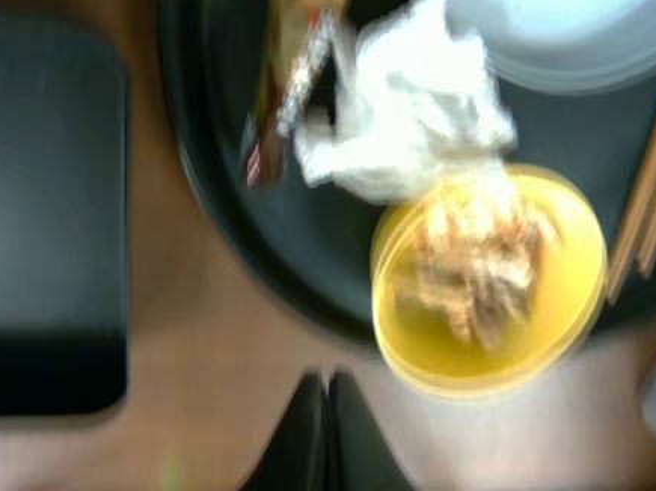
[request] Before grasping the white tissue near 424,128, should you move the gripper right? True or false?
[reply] true
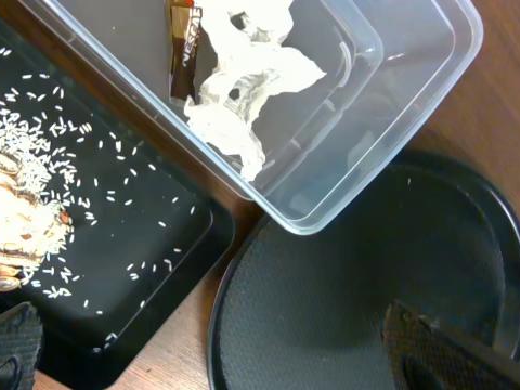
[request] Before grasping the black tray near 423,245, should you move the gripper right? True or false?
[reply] true
